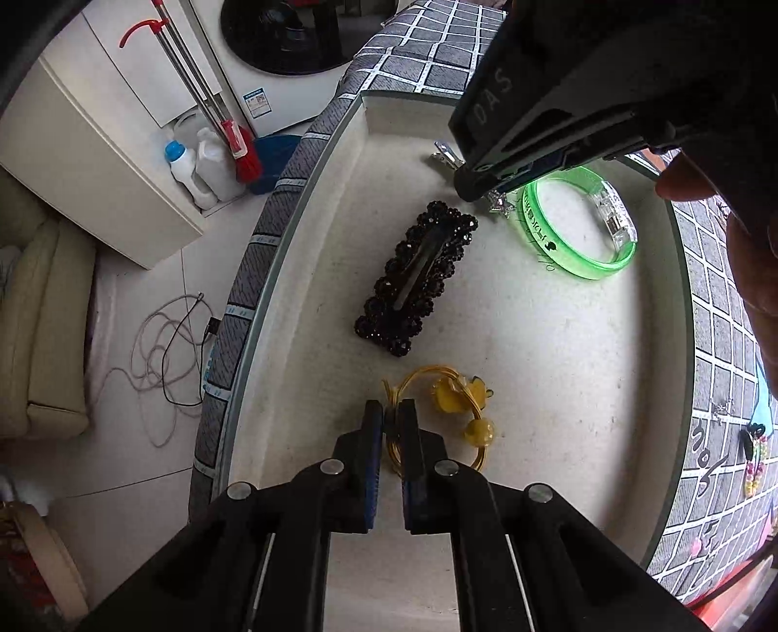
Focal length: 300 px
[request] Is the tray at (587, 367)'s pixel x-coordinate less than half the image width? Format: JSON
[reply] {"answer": "no"}
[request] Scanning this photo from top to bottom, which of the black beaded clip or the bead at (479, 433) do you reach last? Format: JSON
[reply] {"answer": "the bead"}
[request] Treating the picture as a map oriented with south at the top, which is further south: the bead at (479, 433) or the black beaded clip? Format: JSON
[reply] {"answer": "the black beaded clip"}
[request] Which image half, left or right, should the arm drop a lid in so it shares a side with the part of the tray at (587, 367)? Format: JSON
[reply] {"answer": "right"}
